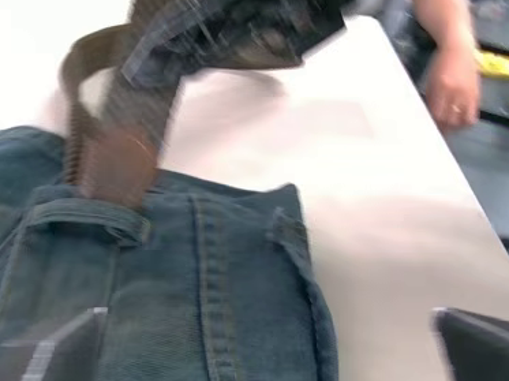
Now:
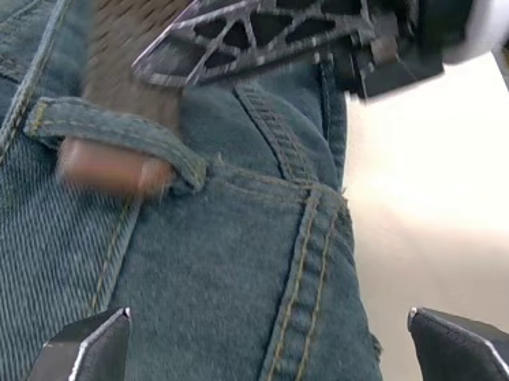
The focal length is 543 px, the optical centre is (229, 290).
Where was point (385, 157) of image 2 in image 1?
[317, 205]
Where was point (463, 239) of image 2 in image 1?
[390, 261]
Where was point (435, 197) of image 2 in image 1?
[363, 229]
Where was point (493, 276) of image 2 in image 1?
[418, 287]
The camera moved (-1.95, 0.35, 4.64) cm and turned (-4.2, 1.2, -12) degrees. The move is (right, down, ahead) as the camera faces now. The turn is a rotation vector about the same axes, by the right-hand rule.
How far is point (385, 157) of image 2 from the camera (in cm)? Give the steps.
Match in image 1: (317, 205)
Lens distortion: small
Without the rotation = (317, 205) rotated by (4.2, -1.2, 12) degrees = (327, 184)
Parallax in x = 327 − 385 = -58 px
Pixels from centre = 327 − 229 = 98 px
Depth = (focal length × move right − pixels from centre × move ahead) / parallax = (543 × (-1.95) − 98 × 4.64) / (-58) = (-1058.85 − 454.72) / (-58) = -1513.57 / (-58) = 26.1 cm
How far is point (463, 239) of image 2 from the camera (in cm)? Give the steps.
Match in image 1: (390, 261)
Lens distortion: small
Without the rotation = (390, 261) rotated by (4.2, -1.2, 12) degrees = (385, 254)
Parallax in x = 385 − 463 = -78 px
Pixels from centre = 385 − 229 = 156 px
Depth = (focal length × move right − pixels from centre × move ahead) / parallax = (543 × (-1.95) − 156 × 4.64) / (-78) = (-1058.85 − 723.84) / (-78) = -1782.69 / (-78) = 22.9 cm
